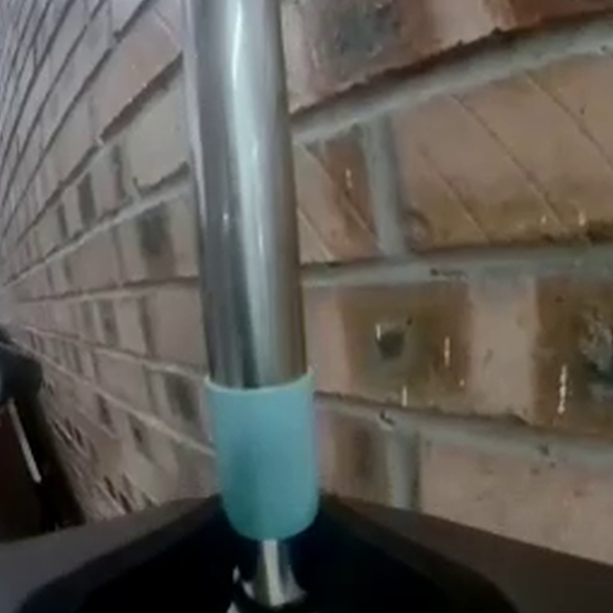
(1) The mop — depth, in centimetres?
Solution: around 6.7 centimetres
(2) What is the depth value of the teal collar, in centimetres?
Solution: around 8.1 centimetres
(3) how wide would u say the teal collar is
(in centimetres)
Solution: around 2.4 centimetres
